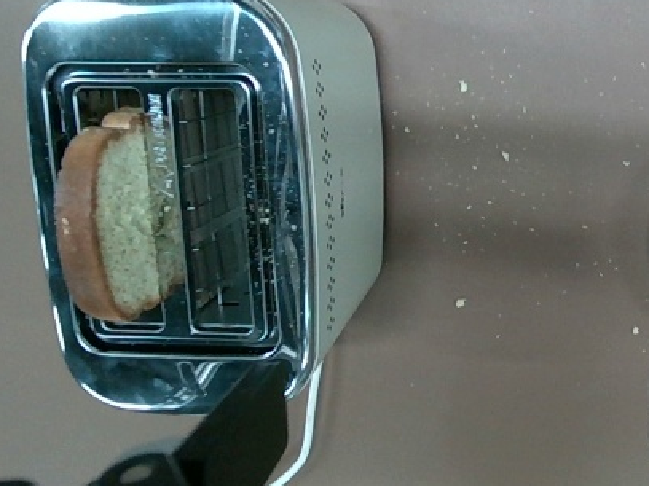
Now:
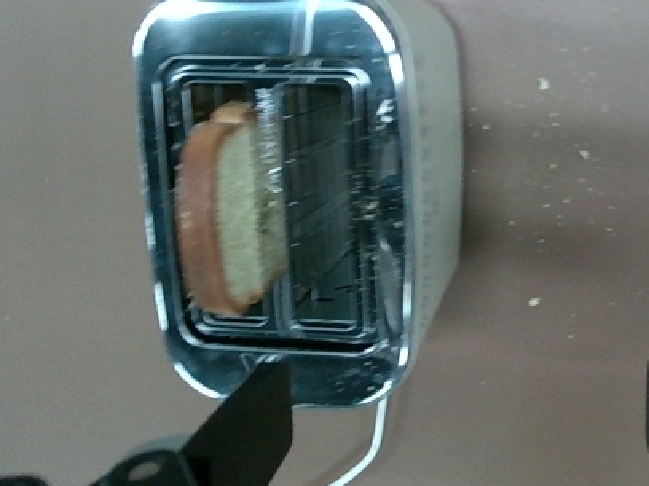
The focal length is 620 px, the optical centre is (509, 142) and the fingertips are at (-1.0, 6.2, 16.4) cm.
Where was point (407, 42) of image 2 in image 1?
[298, 46]
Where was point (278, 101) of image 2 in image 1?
[170, 106]
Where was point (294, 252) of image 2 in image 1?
[193, 257]
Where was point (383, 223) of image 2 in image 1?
[280, 227]
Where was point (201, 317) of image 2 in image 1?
[99, 325]
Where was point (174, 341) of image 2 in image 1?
[72, 350]
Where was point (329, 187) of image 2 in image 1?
[237, 191]
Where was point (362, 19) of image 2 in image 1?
[253, 24]
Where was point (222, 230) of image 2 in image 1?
[107, 236]
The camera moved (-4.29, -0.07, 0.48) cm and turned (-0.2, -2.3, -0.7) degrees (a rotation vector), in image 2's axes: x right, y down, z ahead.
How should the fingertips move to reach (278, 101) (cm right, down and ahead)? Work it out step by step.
In image 1: (170, 106)
Lens distortion: small
Corrected for the turn = (170, 106) rotated by (0.2, 2.3, 0.7) degrees = (202, 101)
Disparity in x = 202 − 278 = -76 px
Pixels from centre = 202 − 509 = -307 px
Depth = (focal length × move right − pixels from centre × move ahead) / disparity = (620 × (-4.29) − (-307) × 0.48) / (-76) = (-2659.8 − (-147.36)) / (-76) = -2512.44 / (-76) = 33.1 cm
Right of the camera = (x − centre x) × depth / focal length = (278 − 509) × 33.1 / 620 = -12.3 cm
Down from the camera = (y − centre y) × depth / focal length = (101 − 142) × 33.1 / 620 = -2.2 cm
Offset = (right, down, depth) − fingertips = (-12.3, -2.2, 33.1) − (-1.0, 6.2, 16.4) = (-11.3, -8.4, 16.7) cm
Between the fingers? no
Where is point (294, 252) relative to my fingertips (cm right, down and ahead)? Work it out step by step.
In image 1: (193, 257)
Lens distortion: small
Corrected for the turn = (193, 257) rotated by (0.2, 2.3, 0.7) degrees = (223, 249)
Disparity in x = 223 − 294 = -71 px
Pixels from centre = 223 − 509 = -286 px
Depth = (focal length × move right − pixels from centre × move ahead) / disparity = (620 × (-4.29) − (-286) × 0.48) / (-71) = (-2659.8 − (-137.28)) / (-71) = -2522.52 / (-71) = 35.5 cm
Right of the camera = (x − centre x) × depth / focal length = (294 − 509) × 35.5 / 620 = -12.3 cm
Down from the camera = (y − centre y) × depth / focal length = (252 − 142) × 35.5 / 620 = 6.3 cm
Offset = (right, down, depth) − fingertips = (-12.3, 6.3, 35.5) − (-1.0, 6.2, 16.4) = (-11.3, 0.1, 19.1) cm
Between the fingers? no
